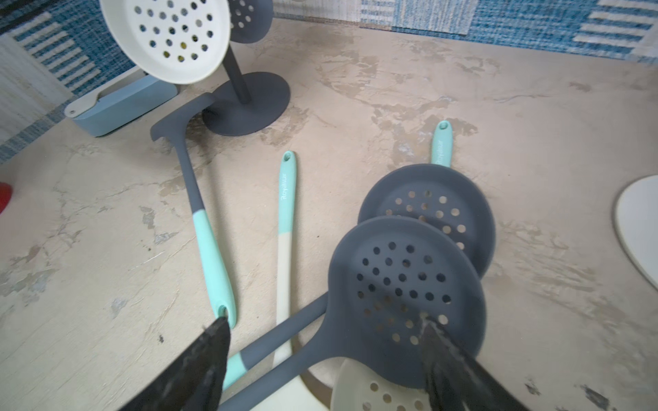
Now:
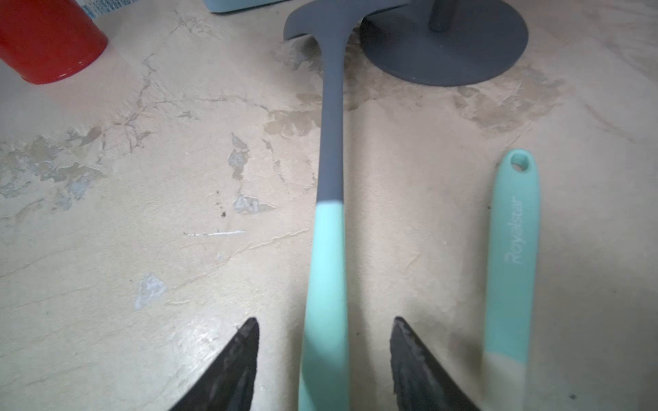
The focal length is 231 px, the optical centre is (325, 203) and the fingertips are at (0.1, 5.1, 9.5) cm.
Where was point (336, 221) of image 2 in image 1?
[203, 218]
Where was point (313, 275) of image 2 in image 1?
[199, 245]
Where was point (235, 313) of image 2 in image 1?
[172, 287]
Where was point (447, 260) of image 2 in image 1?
[267, 213]
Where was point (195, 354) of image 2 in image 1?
[156, 316]
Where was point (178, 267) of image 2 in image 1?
[131, 287]
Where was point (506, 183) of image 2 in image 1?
[281, 168]
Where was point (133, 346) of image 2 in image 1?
[119, 334]
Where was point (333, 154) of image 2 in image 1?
[195, 191]
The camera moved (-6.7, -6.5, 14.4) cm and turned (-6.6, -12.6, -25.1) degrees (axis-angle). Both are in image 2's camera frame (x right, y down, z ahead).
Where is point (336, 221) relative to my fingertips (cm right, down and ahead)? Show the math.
Match in image 1: (203, 218)
Lens distortion: small
Corrected for the turn = (203, 218) rotated by (6.6, 12.6, 25.1) degrees = (270, 153)
Disparity in y = 153 − 221 = -68 px
Pixels from centre = 153 − 203 = -50 px
Depth = (focal length × move down − pixels from centre × move ahead) / disparity = (231 × (-6.5) − (-50) × 14.4) / (-68) = (-1501.5 − (-720)) / (-68) = -781.5 / (-68) = 11.5 cm
Right of the camera = (x − centre x) × depth / focal length = (336 − 325) × 11.5 / 231 = 0.5 cm
Down from the camera = (y − centre y) × depth / focal length = (221 − 203) × 11.5 / 231 = 0.9 cm
Offset = (right, down, depth) − fingertips = (0.5, 0.9, 11.5) − (0.1, 5.1, 9.5) = (0.4, -4.2, 2.0) cm
Would closing now pinch that exact spot? no
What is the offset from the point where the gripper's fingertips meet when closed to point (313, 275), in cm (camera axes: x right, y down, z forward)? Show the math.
Match in image 1: (199, 245)
Lens distortion: small
Corrected for the turn = (199, 245) rotated by (6.6, 12.6, 25.1) degrees = (258, 175)
Disparity in y = 175 − 275 = -100 px
Pixels from centre = 175 − 203 = -28 px
Depth = (focal length × move down − pixels from centre × move ahead) / disparity = (231 × (-6.5) − (-28) × 14.4) / (-100) = (-1501.5 − (-403.2)) / (-100) = -1098.3 / (-100) = 11.0 cm
Right of the camera ≈ -0.6 cm
Down from the camera ≈ 3.2 cm
Offset = (right, down, depth) − fingertips = (-0.6, 3.2, 11.0) − (0.1, 5.1, 9.5) = (-0.7, -1.9, 1.5) cm
Would closing now pinch that exact spot? no
